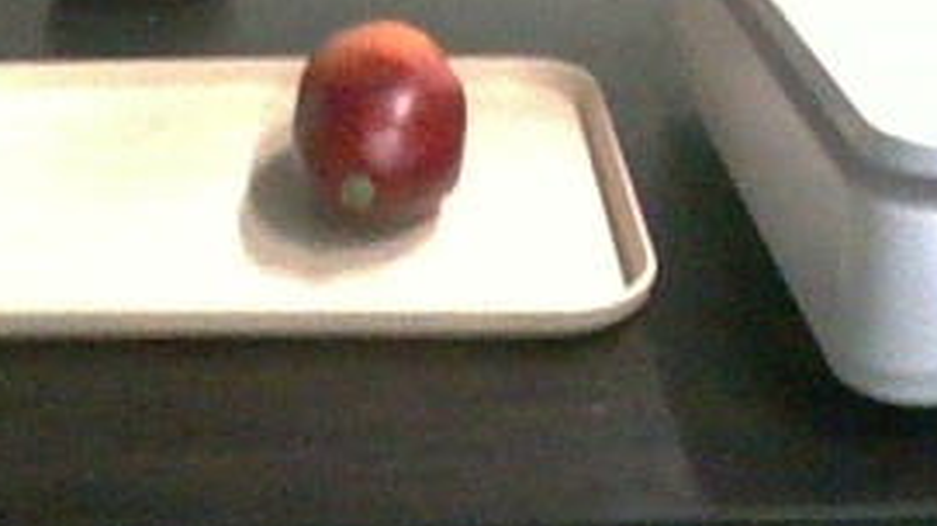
Question: Does the mango located at (378,122) measure more than 3 centimeters in width? True or false?
Answer: True

Question: Ignoring left and right, is the tray located at (63,209) up or down from the mango located at (378,122) in the picture?
Answer: down

Question: Toward the tray located at (63,209): must the mango located at (378,122) shift left or right in the frame?
Answer: left

